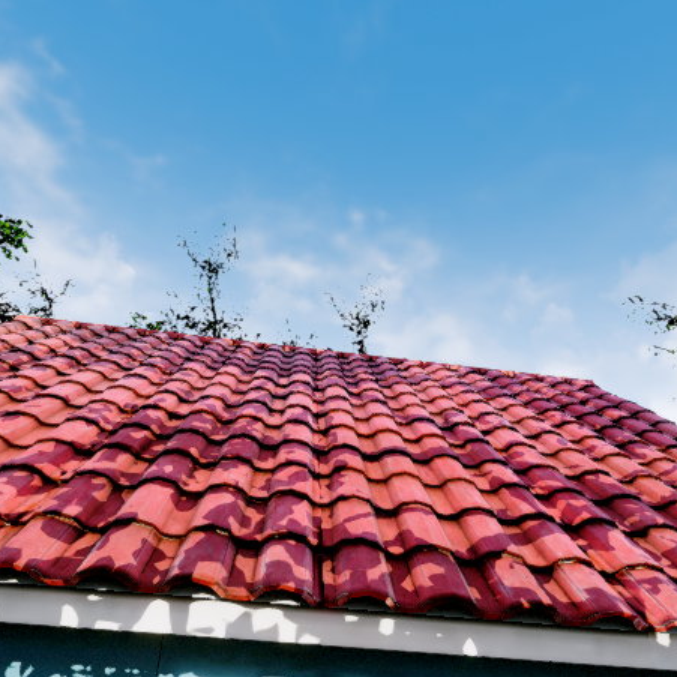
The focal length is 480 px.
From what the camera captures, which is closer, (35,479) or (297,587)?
(297,587)

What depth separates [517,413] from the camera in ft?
21.1

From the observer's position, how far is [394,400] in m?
6.56

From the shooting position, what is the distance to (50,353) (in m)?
6.58

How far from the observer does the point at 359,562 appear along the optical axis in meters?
2.90

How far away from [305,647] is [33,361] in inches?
204

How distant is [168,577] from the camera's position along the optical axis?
8.58 ft

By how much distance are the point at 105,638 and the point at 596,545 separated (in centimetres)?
358

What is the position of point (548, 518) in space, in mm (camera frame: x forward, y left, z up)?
(3794, -1696, -1475)

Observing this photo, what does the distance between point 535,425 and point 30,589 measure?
214 inches

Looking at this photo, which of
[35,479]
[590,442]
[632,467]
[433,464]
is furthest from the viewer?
[590,442]

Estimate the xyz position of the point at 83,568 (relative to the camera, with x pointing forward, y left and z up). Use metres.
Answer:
(2.54, 1.42, -1.29)

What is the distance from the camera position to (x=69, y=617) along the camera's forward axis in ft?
8.21

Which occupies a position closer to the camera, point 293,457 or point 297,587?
point 297,587

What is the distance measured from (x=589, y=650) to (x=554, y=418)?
4.08 meters

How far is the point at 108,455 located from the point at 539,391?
6.75 metres

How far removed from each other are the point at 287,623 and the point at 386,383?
16.0 feet

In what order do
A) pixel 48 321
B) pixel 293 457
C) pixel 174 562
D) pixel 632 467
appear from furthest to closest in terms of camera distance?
pixel 48 321 → pixel 632 467 → pixel 293 457 → pixel 174 562

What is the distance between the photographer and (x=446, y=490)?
13.5ft

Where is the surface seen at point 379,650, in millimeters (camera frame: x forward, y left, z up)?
(3157, -280, -2184)

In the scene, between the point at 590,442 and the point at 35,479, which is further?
the point at 590,442

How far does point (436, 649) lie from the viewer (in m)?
2.65

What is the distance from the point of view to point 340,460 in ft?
14.1
